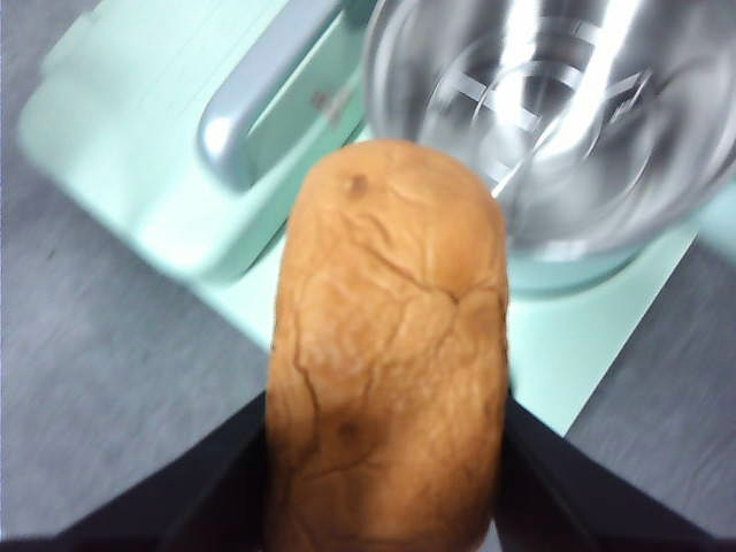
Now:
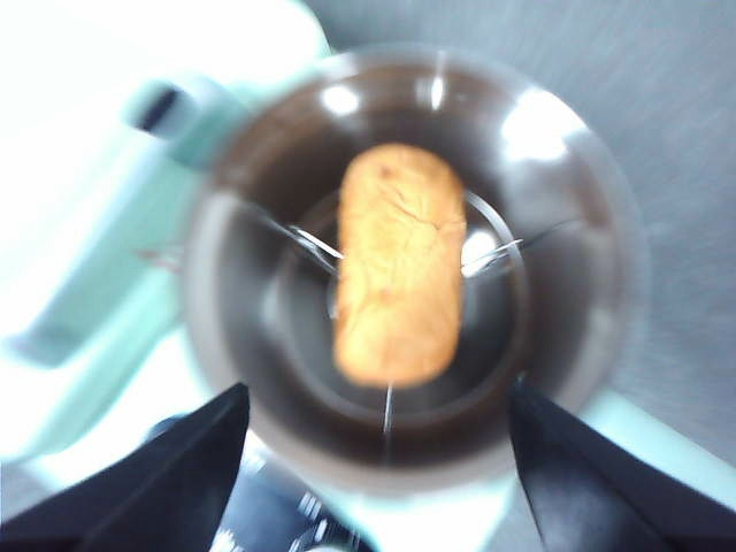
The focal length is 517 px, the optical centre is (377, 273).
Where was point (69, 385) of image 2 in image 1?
[251, 209]
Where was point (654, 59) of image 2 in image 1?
out of view
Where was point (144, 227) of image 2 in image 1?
[315, 76]
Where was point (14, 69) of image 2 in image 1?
out of view
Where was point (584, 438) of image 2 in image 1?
on the gripper
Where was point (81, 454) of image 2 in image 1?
[249, 283]
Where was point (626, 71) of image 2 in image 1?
out of view
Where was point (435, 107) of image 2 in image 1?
out of view
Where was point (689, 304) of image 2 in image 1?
out of view
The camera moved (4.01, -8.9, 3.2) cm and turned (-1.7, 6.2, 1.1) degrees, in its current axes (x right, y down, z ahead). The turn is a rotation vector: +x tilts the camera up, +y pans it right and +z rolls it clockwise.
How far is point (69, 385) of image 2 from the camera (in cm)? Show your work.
Same point in image 1: (251, 209)
Lens distortion: small
Without the rotation = (251, 209) rotated by (1.7, -6.2, -1.1) degrees = (188, 194)
Parallax in y = 194 − 385 = -191 px
Pixels from centre = 194 − 273 = -79 px
Depth = (focal length × move down − pixels from centre × move ahead) ÷ parallax = (517 × (-8.9) − (-79) × 3.2) ÷ (-191) = (-4601.3 − (-252.8)) ÷ (-191) = -4348.5 ÷ (-191) = 22.8 cm
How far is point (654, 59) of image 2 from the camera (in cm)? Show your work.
Same point in image 1: out of view, so can't triangulate
Depth by eye ≈ 33.7 cm
